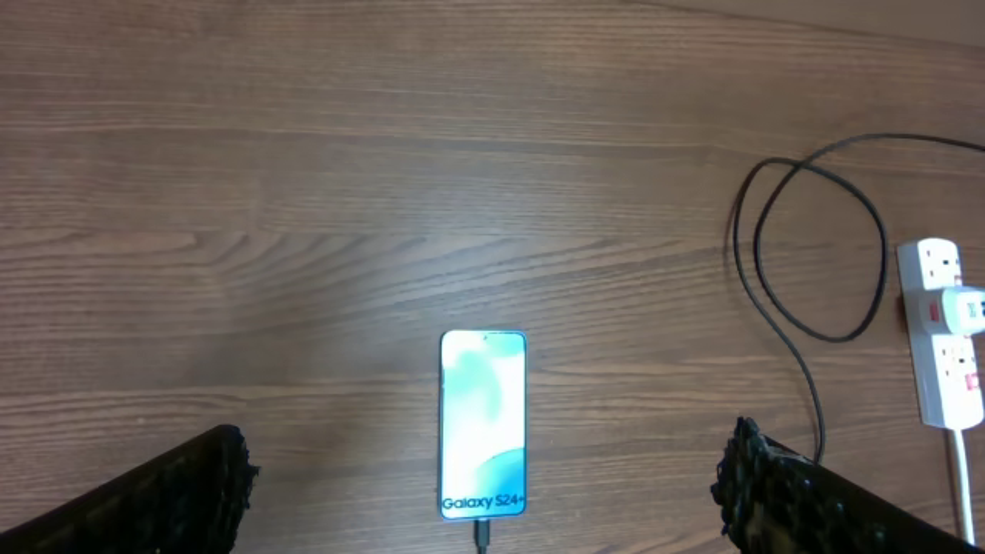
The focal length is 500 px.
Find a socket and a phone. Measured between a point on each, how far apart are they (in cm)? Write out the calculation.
Socket: pixel (941, 347), depth ≈ 53.7 cm
Phone: pixel (485, 423), depth ≈ 43.3 cm
Difference across the image ≈ 49.5 cm
Depth difference = 53.7 − 43.3 = 10.4 cm
Total distance = √(difference across the image² + depth difference²) = √(49.5² + 10.4²) = 50.6 cm
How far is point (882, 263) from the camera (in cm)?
56.5
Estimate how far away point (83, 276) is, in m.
0.38
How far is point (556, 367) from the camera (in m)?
0.46
